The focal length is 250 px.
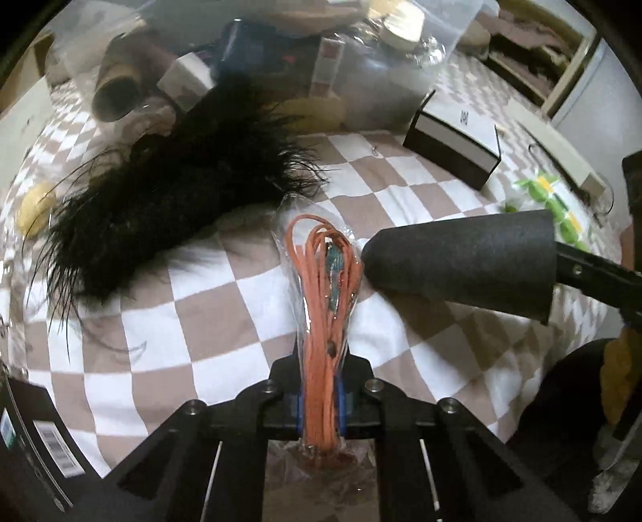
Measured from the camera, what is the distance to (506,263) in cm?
8.1

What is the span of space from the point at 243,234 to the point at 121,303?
0.339 ft

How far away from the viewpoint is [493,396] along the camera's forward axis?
136 millimetres

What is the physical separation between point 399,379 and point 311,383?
2.90 inches

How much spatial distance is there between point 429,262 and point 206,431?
11.6 centimetres

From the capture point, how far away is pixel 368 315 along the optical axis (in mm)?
152

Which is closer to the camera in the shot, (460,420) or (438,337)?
(460,420)

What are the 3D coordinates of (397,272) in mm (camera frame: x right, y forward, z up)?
(43, 129, 1)

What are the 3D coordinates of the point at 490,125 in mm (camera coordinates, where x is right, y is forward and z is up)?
(233, 228, 201)

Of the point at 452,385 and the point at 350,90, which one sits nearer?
the point at 452,385

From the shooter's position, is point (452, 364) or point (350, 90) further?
point (350, 90)

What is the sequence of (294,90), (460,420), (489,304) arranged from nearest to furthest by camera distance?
(460,420), (489,304), (294,90)

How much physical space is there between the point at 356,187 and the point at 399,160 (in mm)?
71

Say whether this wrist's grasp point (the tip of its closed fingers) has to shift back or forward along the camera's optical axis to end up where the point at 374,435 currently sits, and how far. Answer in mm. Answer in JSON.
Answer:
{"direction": "back", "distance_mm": 62}

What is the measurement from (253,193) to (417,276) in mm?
125

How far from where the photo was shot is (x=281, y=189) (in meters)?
0.175

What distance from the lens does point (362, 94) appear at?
190 mm

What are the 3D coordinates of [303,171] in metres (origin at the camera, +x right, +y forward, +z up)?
(-0.012, 0.193, 0.086)

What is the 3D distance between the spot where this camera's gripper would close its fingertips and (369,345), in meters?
0.036

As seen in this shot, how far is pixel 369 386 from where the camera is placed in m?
0.081

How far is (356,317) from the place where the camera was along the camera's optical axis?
151mm

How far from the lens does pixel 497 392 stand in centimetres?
13.7

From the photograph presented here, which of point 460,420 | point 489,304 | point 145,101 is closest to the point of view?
point 460,420

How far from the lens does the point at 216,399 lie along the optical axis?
12.0 centimetres

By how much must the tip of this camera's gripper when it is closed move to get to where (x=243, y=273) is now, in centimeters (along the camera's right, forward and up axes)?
(-4.8, 2.4, 3.5)

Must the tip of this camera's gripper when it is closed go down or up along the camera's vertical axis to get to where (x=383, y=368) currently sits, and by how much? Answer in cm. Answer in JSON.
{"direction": "down", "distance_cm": 2.3}

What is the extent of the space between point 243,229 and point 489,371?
0.698 feet
